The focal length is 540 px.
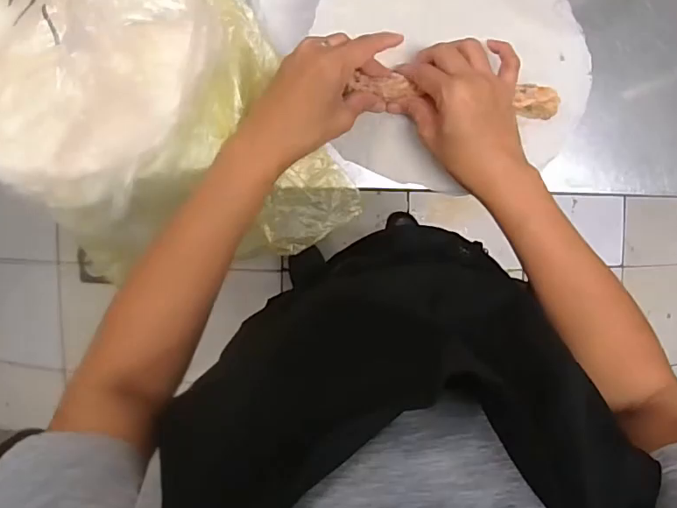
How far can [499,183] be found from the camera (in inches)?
14.50

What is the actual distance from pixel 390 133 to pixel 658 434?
31.0 centimetres

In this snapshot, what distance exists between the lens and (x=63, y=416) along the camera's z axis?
29.1 cm

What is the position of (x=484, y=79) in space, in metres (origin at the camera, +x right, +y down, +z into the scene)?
(0.109, -0.127, 0.372)

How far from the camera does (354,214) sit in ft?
1.403

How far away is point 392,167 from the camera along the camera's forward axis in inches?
17.38

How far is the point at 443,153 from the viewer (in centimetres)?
38.8

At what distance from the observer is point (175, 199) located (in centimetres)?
40.8

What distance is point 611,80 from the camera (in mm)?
441

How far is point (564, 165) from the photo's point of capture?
1.465 feet

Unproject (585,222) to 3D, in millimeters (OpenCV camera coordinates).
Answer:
(662, -74, 1333)

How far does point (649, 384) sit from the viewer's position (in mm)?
308

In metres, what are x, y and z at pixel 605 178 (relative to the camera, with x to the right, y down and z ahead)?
(0.248, -0.065, 0.450)

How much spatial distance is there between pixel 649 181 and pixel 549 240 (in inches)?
7.47

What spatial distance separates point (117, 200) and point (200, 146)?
0.078 m
